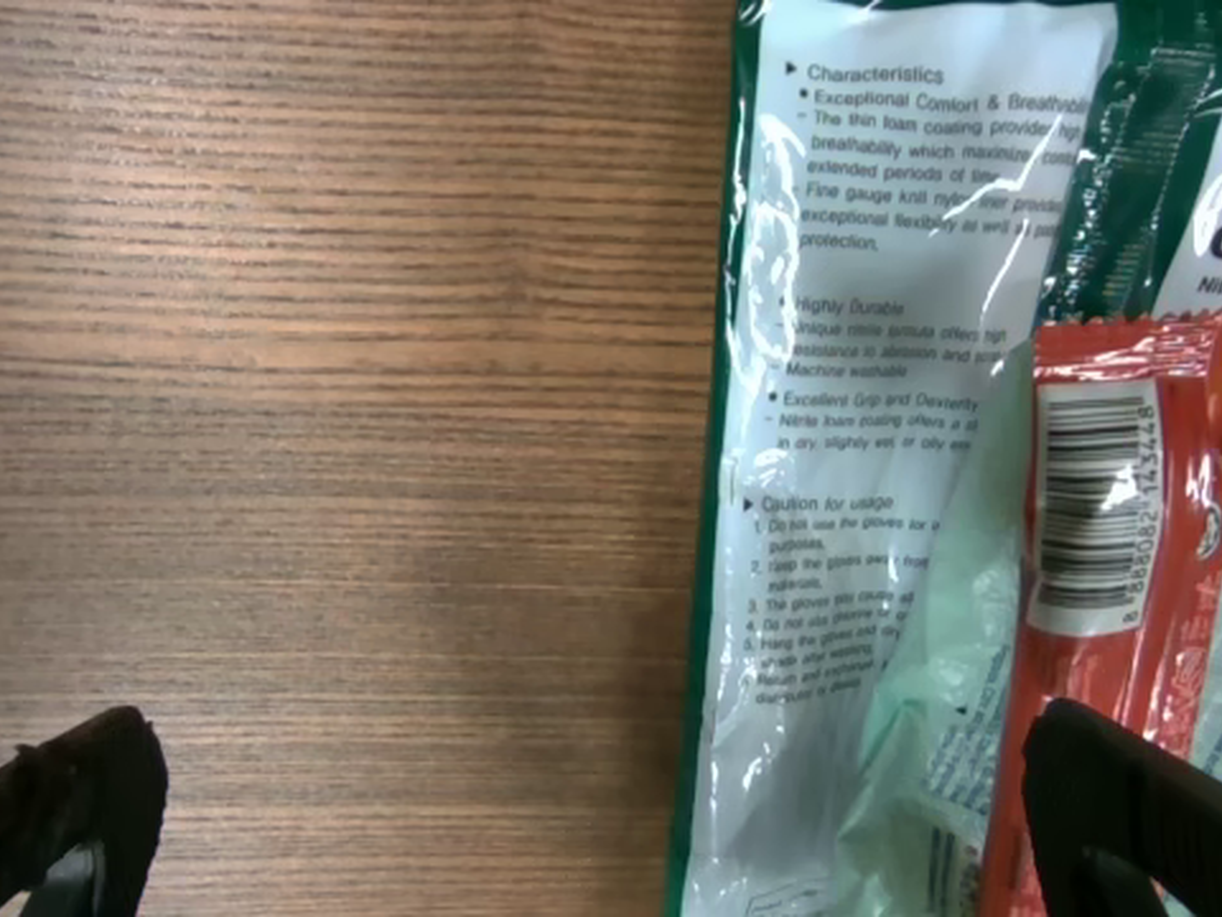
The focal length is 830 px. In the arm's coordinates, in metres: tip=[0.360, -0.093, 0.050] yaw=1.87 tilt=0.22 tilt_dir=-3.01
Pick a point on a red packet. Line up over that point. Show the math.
Red packet: at (1139, 447)
Going straight down, the gripper lands at: (578, 561)
Offset right in the image ≈ 0.067 m
Offset up in the image ≈ 0.034 m
Image right, in the arm's axes = (cos(yaw), sin(yaw)) = (cos(1.87), sin(1.87)) = (-0.295, 0.956)
Image up, in the arm's axes = (-sin(yaw), cos(yaw)) = (-0.956, -0.295)
Move = offset right × image right + offset up × image up = 0.067 × (-0.295, 0.956) + 0.034 × (-0.956, -0.295) = (-0.052, 0.054) m
Target = tip + move = (0.360, -0.093) + (-0.052, 0.054) = (0.308, -0.039) m
Distance to move = √((-0.052)² + 0.054²) = 0.075 m
Already lined up (within 0.02 m)? 0.075 ≥ 0.02, so no
